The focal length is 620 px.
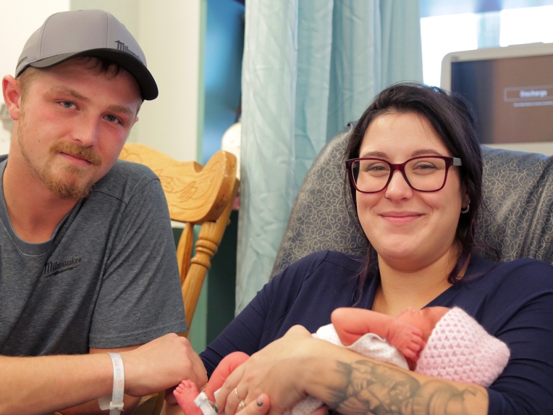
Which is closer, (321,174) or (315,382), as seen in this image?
(315,382)

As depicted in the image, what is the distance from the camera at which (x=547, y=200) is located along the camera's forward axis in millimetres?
1154

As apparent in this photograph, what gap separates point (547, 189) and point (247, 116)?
85 cm

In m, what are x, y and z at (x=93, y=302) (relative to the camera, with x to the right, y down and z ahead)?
(-0.36, 0.18, 1.19)

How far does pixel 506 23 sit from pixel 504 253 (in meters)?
1.17

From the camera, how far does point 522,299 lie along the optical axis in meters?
0.93

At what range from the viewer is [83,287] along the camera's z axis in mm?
1175

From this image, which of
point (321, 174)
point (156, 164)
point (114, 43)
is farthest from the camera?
point (156, 164)

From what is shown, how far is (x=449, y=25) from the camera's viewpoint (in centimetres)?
213

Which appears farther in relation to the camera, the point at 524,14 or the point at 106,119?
the point at 524,14

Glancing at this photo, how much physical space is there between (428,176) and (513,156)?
0.30 meters

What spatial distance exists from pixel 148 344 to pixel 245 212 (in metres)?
0.71

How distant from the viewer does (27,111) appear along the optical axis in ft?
3.75

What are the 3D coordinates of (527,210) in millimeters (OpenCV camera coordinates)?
(459, 5, 1166)

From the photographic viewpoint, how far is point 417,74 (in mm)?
1844

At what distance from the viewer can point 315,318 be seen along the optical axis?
114cm

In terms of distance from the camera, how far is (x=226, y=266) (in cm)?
207

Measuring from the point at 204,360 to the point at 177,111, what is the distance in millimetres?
1126

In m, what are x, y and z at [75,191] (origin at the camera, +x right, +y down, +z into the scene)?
(-0.38, -0.03, 1.15)

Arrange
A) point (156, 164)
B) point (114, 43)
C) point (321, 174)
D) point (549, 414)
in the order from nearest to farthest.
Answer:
point (549, 414), point (114, 43), point (321, 174), point (156, 164)

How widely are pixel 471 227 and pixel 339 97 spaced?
0.82 metres

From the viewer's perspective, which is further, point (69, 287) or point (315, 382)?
point (69, 287)

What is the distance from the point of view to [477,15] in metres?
2.09
